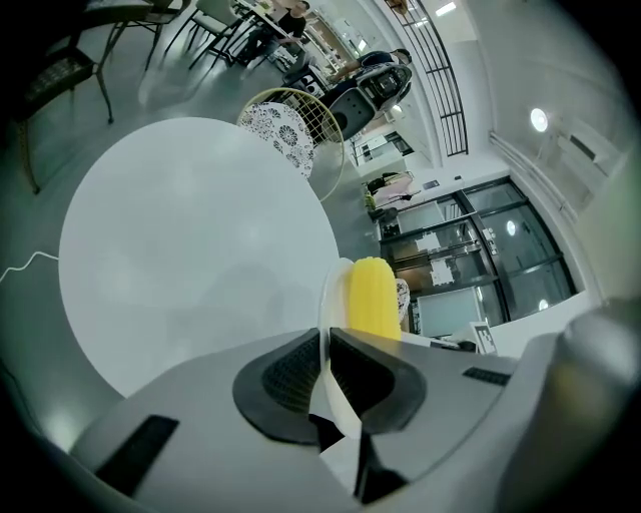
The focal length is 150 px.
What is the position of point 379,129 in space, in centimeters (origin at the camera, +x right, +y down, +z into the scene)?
(228.8, -510.2, 487.8)

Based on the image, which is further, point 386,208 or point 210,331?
point 386,208

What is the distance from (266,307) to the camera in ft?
0.71

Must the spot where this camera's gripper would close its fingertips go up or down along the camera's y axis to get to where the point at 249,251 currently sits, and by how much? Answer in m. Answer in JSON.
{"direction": "up", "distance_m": 0.059}

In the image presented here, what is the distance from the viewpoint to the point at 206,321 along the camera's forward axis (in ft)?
0.47

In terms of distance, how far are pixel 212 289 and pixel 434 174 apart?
5.33m

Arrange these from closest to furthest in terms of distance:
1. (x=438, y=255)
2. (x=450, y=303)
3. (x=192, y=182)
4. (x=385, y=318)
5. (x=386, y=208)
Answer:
(x=385, y=318) → (x=192, y=182) → (x=450, y=303) → (x=438, y=255) → (x=386, y=208)

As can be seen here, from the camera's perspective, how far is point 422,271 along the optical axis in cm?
309.4

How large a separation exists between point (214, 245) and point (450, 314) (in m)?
3.67

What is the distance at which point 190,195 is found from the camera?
0.509 feet

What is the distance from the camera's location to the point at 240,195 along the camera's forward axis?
0.22 meters

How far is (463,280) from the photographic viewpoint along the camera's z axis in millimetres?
2475

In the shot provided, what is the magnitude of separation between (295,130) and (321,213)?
0.51 metres

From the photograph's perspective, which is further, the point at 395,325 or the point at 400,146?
the point at 400,146

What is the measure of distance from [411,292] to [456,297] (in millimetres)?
966

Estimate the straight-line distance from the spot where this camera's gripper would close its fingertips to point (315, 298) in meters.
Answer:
0.21

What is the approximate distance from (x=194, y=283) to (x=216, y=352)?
0.09m

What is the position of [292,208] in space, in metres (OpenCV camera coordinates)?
(-0.065, -0.104, 0.324)

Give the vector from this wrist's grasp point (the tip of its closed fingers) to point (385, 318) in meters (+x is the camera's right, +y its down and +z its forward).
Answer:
(0.052, 0.006, 0.023)

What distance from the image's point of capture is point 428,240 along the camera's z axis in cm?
327.4

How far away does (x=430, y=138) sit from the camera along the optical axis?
9.986 ft

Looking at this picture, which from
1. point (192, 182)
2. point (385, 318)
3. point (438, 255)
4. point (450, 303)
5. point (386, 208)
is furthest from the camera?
point (386, 208)

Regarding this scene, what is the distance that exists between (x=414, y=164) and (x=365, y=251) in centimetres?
375.8

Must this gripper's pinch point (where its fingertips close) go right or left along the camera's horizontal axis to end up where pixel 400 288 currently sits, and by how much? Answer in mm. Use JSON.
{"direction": "right", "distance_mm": 330}

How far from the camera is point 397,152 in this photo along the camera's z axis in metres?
4.10

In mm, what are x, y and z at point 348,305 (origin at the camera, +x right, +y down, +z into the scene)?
(24, 47, 138)

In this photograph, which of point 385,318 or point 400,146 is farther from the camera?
point 400,146
